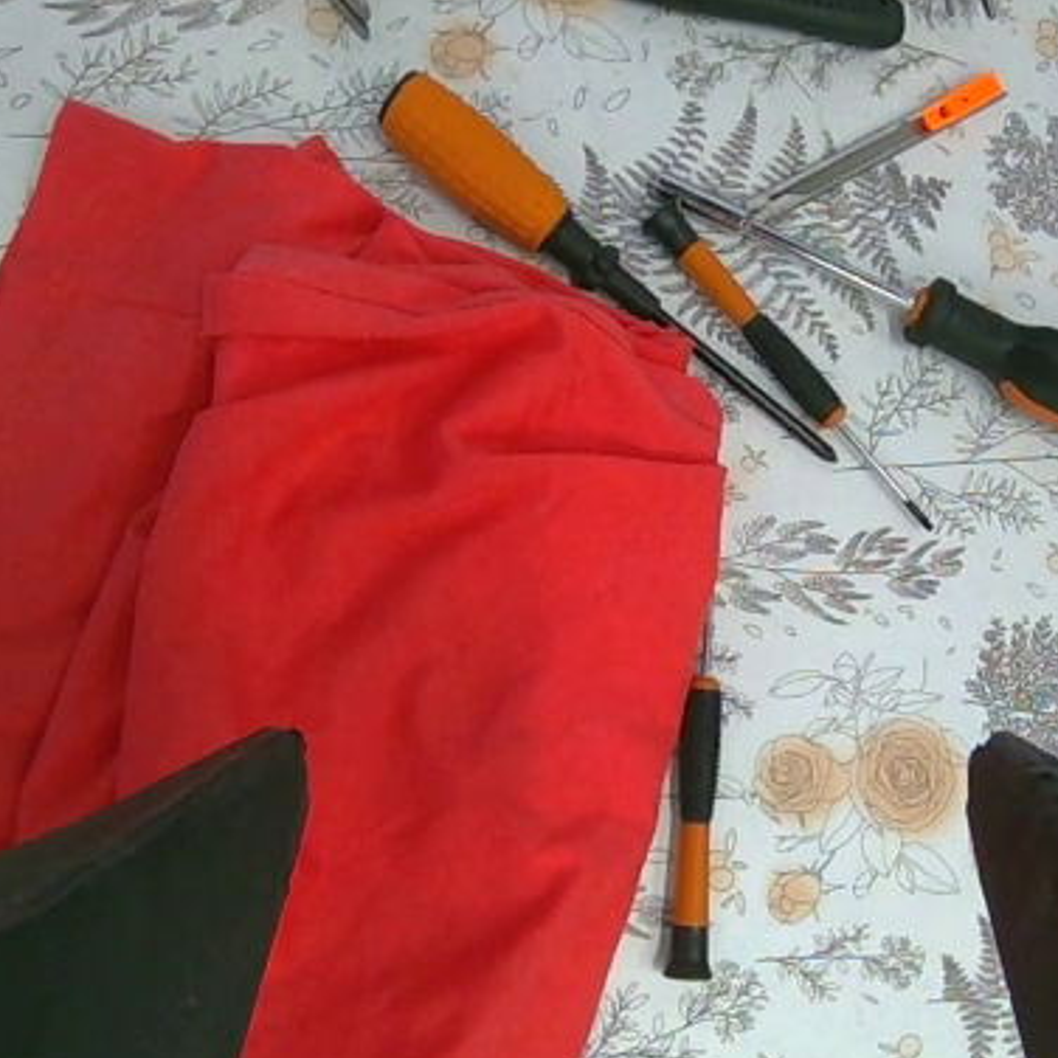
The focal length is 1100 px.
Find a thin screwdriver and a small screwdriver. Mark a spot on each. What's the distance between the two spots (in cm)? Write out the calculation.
Thin screwdriver: pixel (668, 223), depth ≈ 36.8 cm
Small screwdriver: pixel (699, 735), depth ≈ 34.7 cm
Gap across the image ≈ 17.0 cm
Depth gap = 36.8 − 34.7 = 2.1 cm
Distance = √(gap across the image² + depth gap²) = √(17.0² + 2.1²) = 17.1 cm
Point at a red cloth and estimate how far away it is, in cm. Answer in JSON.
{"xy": [268, 454], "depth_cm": 29.3}
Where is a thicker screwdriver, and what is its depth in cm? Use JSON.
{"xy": [437, 130], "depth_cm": 33.7}
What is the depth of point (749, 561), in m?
0.371
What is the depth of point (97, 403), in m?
0.305
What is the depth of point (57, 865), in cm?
9.7
